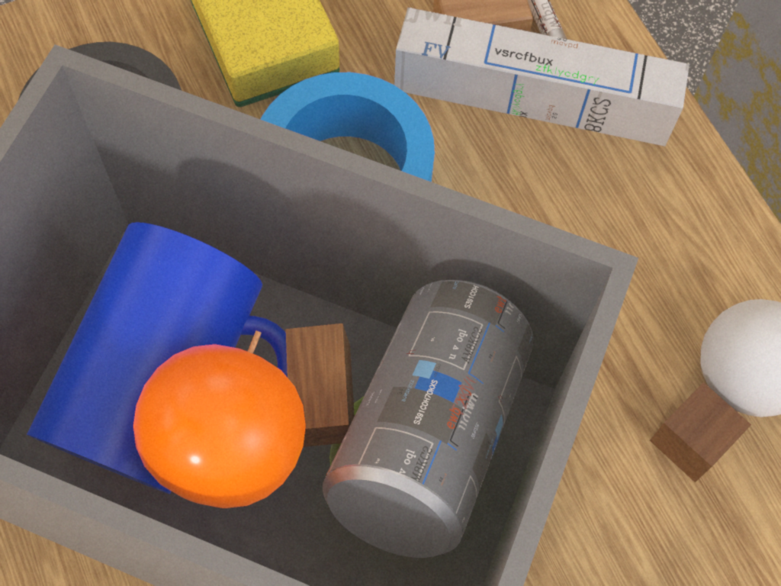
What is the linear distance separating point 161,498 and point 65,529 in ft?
0.321

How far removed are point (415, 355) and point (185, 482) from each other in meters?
0.120

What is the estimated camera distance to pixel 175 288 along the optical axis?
52.2cm

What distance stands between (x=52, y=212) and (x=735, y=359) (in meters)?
0.377

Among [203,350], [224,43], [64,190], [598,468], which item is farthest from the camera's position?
[224,43]

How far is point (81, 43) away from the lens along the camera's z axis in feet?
2.475

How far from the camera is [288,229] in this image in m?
0.608

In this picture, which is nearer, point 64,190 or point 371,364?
point 64,190

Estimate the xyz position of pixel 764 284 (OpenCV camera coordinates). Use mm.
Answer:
(232, -5, 693)

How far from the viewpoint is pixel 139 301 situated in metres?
0.520

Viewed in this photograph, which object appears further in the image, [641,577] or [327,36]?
[327,36]

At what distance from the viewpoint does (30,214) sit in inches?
22.40

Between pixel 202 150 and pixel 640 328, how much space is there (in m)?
0.287

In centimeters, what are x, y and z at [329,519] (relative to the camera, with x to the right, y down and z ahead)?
(-3.4, 12.6, 62.4)

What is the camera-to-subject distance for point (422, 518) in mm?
481

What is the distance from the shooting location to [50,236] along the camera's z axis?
599mm

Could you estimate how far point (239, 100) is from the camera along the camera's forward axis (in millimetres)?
728
